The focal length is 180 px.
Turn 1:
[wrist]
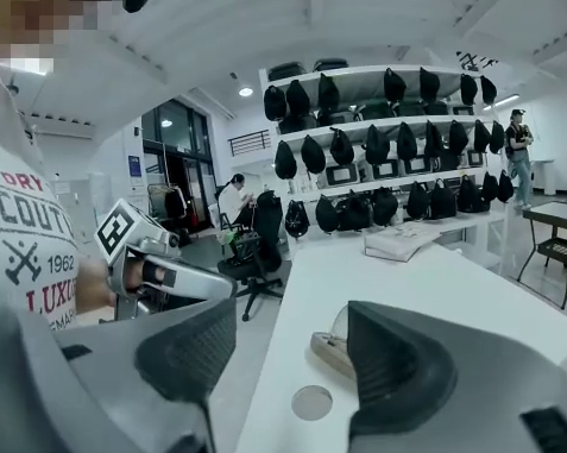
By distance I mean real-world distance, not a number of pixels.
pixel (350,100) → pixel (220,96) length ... 18.3 feet
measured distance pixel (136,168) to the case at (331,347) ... 14.3 feet
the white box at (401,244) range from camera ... 1.7 feet
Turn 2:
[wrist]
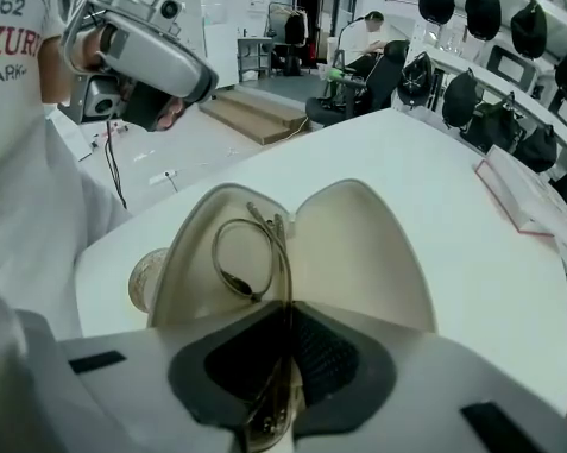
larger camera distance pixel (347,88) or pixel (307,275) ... Pixel (347,88)
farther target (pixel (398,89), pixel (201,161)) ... Pixel (201,161)
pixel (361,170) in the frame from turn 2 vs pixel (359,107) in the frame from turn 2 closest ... Pixel (361,170) in the frame from turn 2
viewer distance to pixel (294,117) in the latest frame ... 5.6 feet
